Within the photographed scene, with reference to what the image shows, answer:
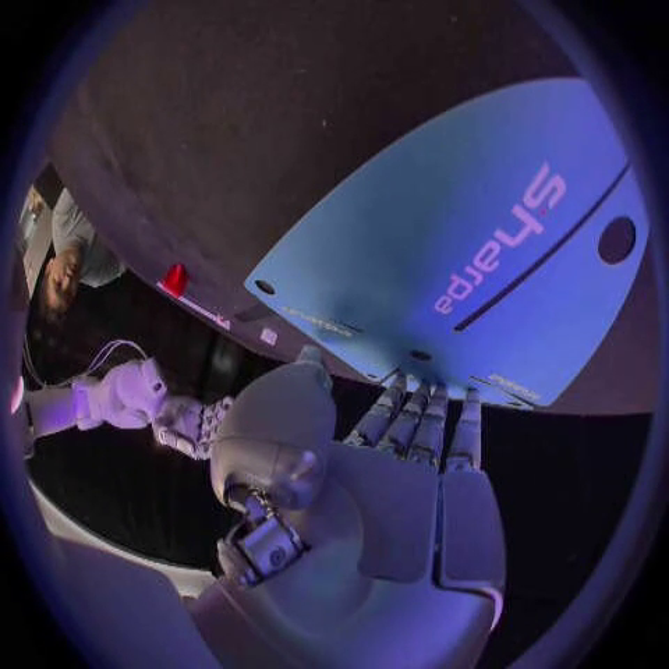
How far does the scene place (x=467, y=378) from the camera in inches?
5.43

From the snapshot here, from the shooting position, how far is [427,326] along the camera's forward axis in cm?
10.3

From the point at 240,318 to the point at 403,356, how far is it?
0.23 metres

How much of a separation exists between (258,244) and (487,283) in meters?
0.11

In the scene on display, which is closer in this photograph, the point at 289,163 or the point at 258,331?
the point at 289,163

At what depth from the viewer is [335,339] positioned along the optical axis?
6.80 inches

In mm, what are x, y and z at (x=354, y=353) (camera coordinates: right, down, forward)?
(14, 15, 186)

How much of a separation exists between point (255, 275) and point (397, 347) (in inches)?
4.40

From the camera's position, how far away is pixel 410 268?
0.07 meters

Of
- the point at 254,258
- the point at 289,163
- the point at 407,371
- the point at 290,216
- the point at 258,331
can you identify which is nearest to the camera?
the point at 289,163

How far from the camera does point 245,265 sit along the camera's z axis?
0.12m

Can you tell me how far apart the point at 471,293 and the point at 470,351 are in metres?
0.05

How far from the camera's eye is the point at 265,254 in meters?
0.10

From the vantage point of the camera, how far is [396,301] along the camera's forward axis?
0.10 m

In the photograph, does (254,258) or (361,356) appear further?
(361,356)

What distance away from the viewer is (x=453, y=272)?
0.07m

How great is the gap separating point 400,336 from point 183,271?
0.745ft

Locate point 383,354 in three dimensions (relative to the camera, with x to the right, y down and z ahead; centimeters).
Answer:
(3.8, 1.4, 16.3)

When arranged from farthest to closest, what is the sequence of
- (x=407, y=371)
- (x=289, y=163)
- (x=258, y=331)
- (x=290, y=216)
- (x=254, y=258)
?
(x=258, y=331) → (x=407, y=371) → (x=254, y=258) → (x=290, y=216) → (x=289, y=163)

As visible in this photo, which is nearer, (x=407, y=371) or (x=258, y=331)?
(x=407, y=371)

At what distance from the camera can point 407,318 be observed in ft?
0.34

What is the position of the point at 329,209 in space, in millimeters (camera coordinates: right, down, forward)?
(-4, -36, 63)

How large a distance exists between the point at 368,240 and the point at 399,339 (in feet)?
0.24
